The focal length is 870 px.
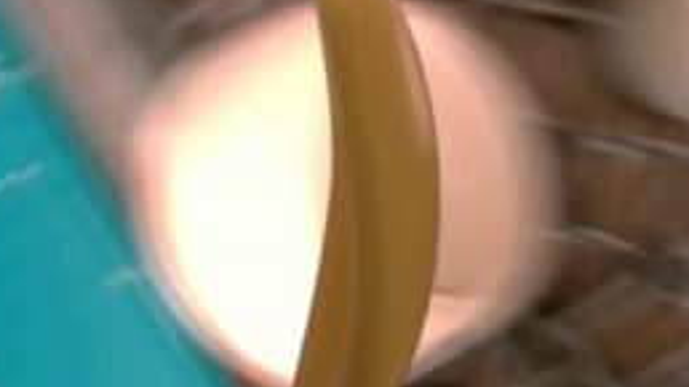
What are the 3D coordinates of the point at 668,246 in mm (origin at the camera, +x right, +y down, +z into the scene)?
(119, 20, 326)

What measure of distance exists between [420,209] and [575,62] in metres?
0.257

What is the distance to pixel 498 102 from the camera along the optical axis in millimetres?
250

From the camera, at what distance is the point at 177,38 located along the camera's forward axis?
336mm

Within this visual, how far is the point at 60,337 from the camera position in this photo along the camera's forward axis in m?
0.366

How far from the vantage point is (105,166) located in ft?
1.153

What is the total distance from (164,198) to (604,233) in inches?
6.88

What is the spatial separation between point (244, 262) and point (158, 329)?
0.503 ft

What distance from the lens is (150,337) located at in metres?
0.362

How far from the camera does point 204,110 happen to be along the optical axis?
0.762ft

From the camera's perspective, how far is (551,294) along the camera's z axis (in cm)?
33.4

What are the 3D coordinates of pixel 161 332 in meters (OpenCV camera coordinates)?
(-0.078, 0.059, 0.361)

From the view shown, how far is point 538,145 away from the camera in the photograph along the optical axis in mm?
328

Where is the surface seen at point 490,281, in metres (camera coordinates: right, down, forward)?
(0.038, 0.024, 0.232)

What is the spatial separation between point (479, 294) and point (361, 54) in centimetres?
16.0

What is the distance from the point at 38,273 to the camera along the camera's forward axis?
1.188 feet

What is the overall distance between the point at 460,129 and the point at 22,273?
0.706ft

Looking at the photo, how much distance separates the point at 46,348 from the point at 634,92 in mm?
260
